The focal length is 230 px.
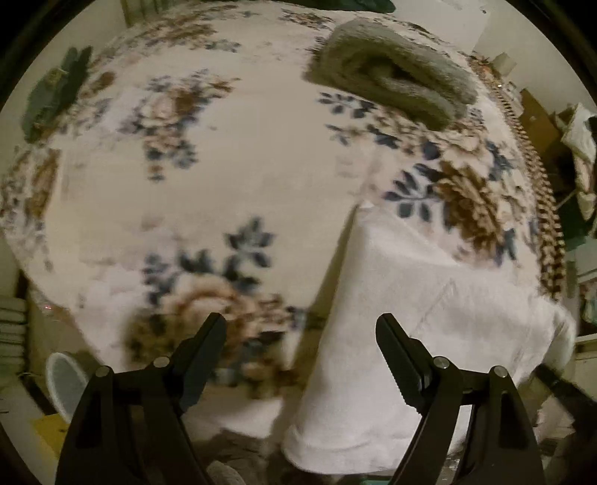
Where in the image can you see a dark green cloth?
(52,96)

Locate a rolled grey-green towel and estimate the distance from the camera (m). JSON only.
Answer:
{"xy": [391, 86], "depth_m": 0.247}

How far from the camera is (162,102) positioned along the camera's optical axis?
0.246 m

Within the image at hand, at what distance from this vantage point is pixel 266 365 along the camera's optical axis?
18.0 cm

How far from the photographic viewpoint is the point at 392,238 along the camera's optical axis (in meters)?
0.208

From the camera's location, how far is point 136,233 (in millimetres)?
195

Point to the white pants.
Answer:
(418, 298)

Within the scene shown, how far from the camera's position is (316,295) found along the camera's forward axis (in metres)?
0.203

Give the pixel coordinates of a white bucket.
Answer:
[65,384]

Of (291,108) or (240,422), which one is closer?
(240,422)

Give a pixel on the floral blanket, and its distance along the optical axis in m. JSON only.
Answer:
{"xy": [231, 156], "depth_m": 0.227}

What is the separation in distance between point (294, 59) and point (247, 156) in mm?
258

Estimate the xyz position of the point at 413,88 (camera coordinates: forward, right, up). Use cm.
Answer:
(23.9, 17.0, 24.0)

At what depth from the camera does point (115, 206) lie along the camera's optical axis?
0.198 m

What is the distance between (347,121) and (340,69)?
0.342 feet

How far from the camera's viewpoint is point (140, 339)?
0.554ft

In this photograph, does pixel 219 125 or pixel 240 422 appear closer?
pixel 240 422

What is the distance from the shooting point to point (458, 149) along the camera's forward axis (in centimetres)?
27.6

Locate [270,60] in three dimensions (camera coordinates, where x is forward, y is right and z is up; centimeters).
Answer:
(29.5, -5.0, 34.1)

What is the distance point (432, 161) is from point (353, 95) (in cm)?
15.6

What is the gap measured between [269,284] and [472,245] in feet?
0.843
